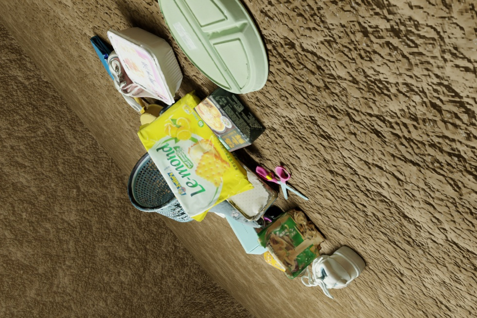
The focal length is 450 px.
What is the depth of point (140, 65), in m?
0.883
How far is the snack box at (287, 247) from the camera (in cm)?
98.5
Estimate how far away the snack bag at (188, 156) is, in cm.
93.9
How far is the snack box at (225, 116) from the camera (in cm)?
84.0
